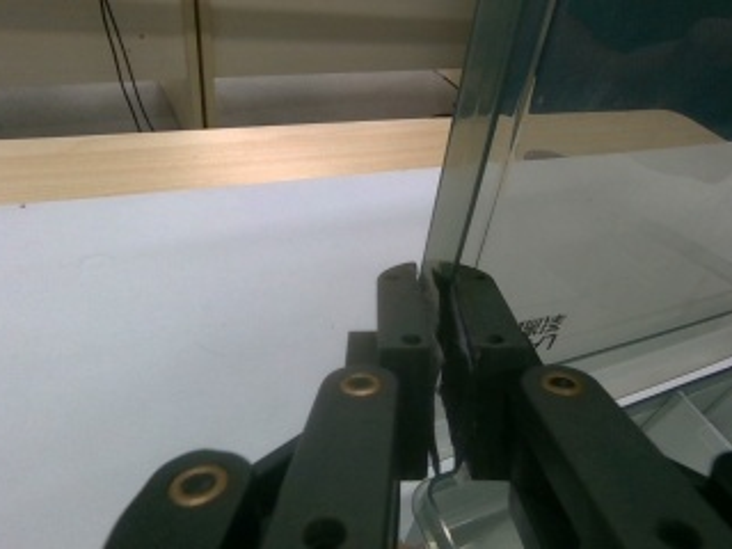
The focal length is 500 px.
<question>How far away does point [611, 92] sit from the point where this was shot? In inches, please. Digits only.</question>
<answer>3.7</answer>
<question>which is nearer, point [627, 154] or point [133, 140]</question>
<answer>point [627, 154]</answer>
<question>How far into the scene is point [158, 250], counting from the camera? In inches, please. Digits only.</question>
<answer>9.0</answer>
